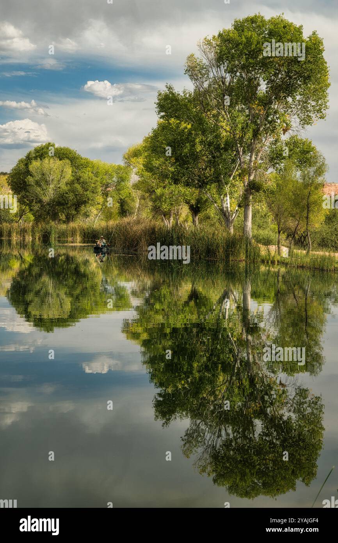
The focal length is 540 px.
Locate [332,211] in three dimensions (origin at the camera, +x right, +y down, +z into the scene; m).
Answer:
(19.79, -7.29, 64.81)

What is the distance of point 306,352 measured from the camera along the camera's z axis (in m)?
8.80

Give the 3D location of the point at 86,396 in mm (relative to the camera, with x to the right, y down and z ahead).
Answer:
(-970, 1465, 6297)

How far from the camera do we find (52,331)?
10.1 m

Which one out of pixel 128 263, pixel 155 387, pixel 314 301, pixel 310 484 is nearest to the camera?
pixel 310 484

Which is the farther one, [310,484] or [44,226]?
[44,226]

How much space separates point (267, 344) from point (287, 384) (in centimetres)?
209

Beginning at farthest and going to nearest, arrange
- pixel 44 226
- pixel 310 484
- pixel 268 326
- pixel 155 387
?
pixel 44 226, pixel 268 326, pixel 155 387, pixel 310 484

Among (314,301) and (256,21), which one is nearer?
(314,301)

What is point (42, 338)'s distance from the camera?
9500 mm

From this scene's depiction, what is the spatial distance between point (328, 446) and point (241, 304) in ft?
29.9

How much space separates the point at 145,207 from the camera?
71.0 m

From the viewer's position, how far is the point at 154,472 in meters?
4.55

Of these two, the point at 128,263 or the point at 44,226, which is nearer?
the point at 128,263

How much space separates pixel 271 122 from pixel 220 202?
30.1 feet

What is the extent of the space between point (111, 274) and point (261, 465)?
59.3ft

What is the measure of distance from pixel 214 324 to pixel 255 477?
6.50 m

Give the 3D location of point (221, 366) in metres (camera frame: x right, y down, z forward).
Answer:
(0.75, 1.35, 7.65)

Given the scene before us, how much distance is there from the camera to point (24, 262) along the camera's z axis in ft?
93.9

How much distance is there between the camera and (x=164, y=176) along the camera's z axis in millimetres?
40719

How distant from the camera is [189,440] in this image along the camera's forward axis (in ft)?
16.8

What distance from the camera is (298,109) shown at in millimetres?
34750
